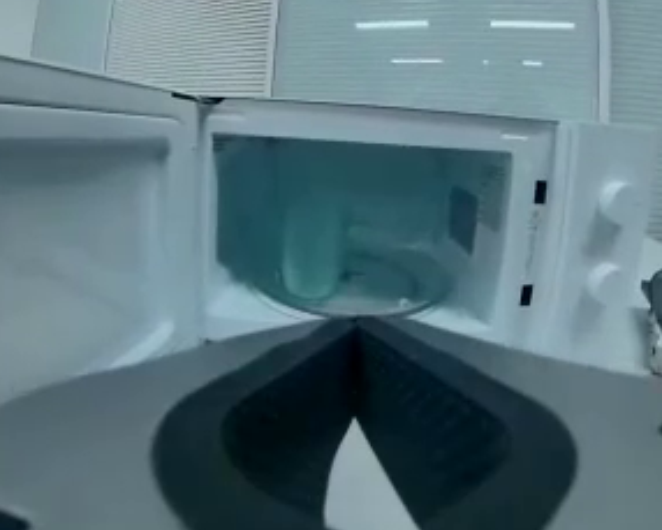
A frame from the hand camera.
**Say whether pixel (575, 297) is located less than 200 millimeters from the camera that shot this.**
No

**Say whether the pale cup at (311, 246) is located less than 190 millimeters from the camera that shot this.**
No

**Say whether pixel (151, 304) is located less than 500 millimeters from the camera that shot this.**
Yes

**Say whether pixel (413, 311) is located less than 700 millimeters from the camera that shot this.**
Yes

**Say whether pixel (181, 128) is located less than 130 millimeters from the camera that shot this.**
No

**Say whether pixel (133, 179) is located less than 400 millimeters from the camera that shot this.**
Yes

